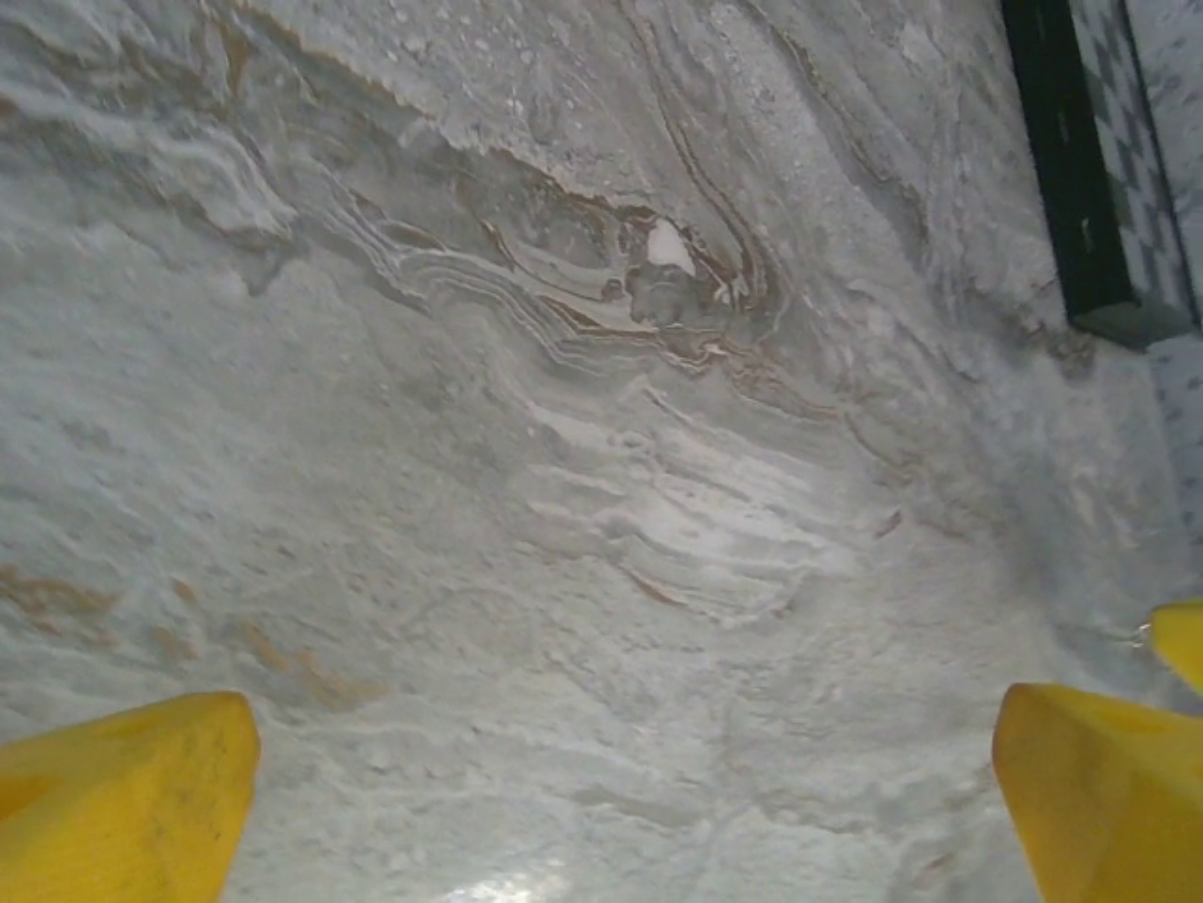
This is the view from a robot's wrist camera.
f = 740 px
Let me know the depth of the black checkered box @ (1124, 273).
47.5 cm.
